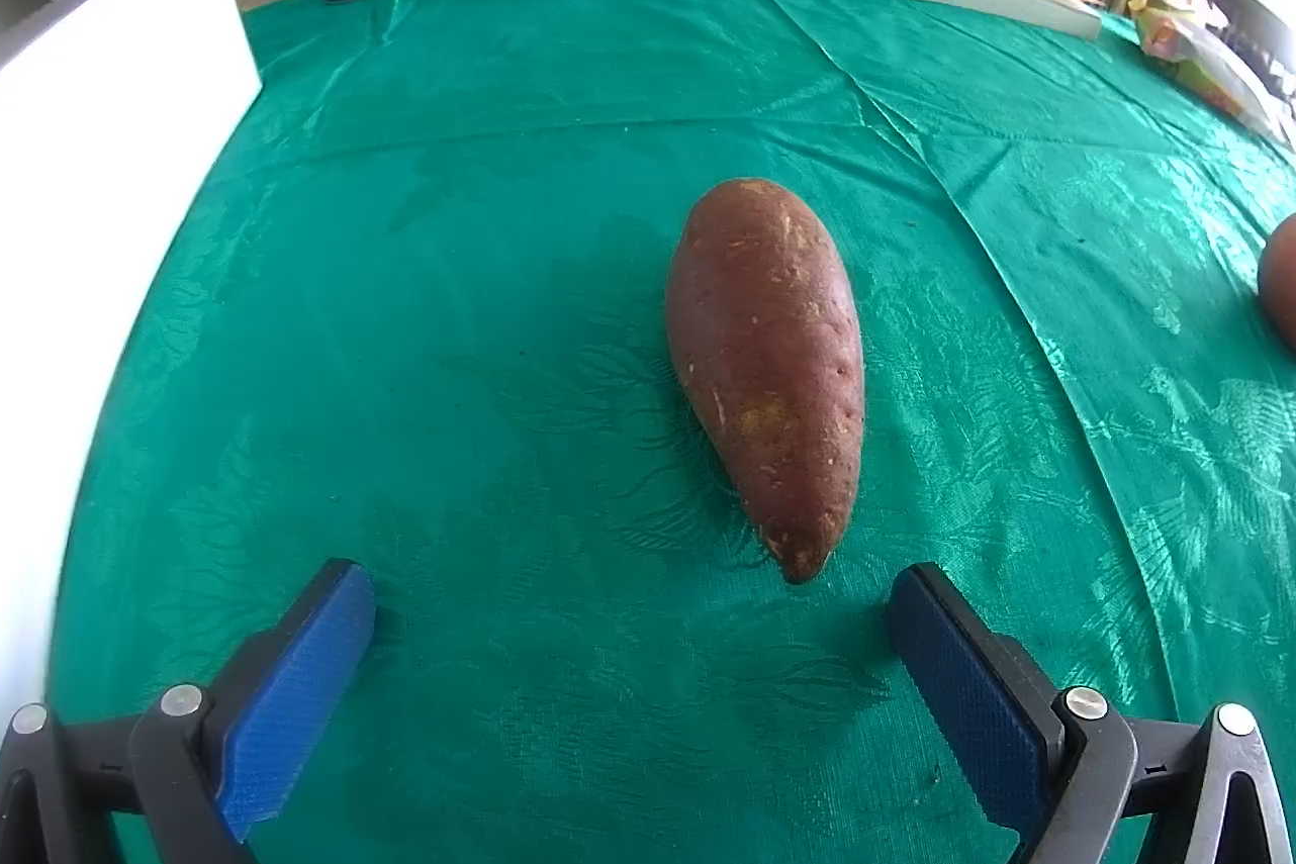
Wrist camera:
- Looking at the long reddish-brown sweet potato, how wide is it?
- The real-world width of the long reddish-brown sweet potato is close to 34 mm.
